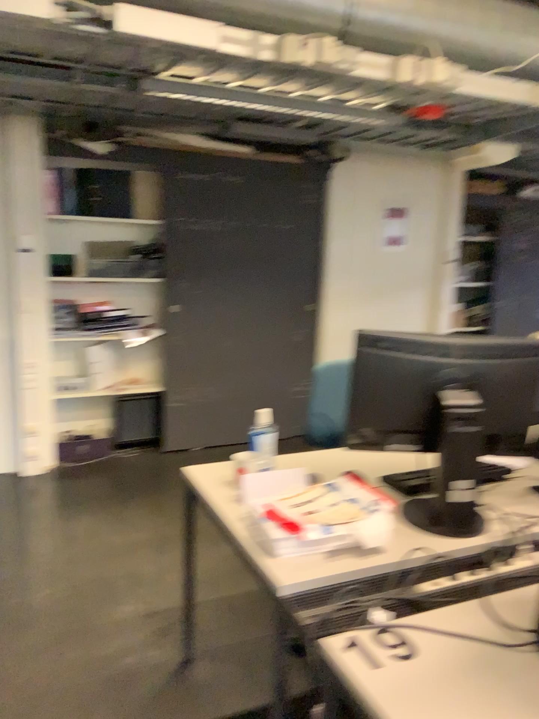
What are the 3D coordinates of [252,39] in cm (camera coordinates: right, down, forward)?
(-6, -108, 203)

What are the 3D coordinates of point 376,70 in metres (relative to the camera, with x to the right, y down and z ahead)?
(0.40, -1.08, 2.24)

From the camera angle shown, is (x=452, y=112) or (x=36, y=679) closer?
(x=36, y=679)

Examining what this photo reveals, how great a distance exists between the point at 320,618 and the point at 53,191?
11.5 ft

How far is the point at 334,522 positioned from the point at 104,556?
5.59 ft

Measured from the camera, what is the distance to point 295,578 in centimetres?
142

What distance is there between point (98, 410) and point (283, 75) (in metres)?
2.87

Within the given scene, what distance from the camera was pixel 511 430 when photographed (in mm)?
1771

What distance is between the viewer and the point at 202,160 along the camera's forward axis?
4.16 m

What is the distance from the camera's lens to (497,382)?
1.72m

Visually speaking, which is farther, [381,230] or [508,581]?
[381,230]

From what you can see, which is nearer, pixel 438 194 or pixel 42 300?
pixel 42 300

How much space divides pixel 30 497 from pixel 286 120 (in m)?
2.53

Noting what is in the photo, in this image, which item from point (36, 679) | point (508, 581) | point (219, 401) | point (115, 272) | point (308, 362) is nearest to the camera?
point (508, 581)

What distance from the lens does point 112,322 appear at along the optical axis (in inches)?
166

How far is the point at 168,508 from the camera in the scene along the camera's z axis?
3.44 metres

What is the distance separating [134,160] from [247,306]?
129cm

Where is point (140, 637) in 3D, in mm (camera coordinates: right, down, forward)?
(-499, 1072, 2285)

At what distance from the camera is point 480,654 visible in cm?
115

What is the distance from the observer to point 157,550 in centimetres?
294

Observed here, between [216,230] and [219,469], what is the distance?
256 centimetres

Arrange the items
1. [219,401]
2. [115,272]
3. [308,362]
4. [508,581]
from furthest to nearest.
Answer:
[308,362] > [219,401] > [115,272] > [508,581]

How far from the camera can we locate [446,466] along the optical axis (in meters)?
1.63
